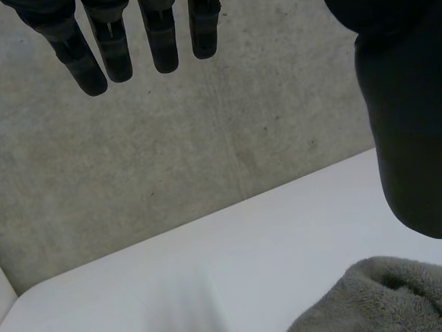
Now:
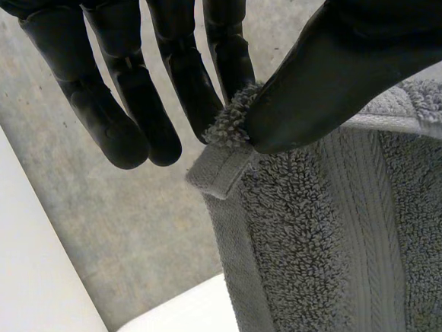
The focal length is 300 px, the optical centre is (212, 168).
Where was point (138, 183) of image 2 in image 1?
[56, 144]
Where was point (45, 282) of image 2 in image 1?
out of view
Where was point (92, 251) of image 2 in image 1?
[0, 211]
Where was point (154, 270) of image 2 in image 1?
[70, 235]
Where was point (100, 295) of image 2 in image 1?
[8, 256]
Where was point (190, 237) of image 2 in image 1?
[110, 205]
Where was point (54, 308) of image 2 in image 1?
out of view
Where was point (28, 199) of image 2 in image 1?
out of view
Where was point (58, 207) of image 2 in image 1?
out of view
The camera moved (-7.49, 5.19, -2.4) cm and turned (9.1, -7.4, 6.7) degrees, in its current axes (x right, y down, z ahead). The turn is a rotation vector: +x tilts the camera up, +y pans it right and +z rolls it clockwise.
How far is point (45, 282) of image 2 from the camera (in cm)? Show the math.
Same point in image 1: out of view, so can't triangulate
Depth ≈ 53.6 cm
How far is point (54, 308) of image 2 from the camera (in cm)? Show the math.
Same point in image 1: out of view, so can't triangulate
Depth ≈ 52.3 cm
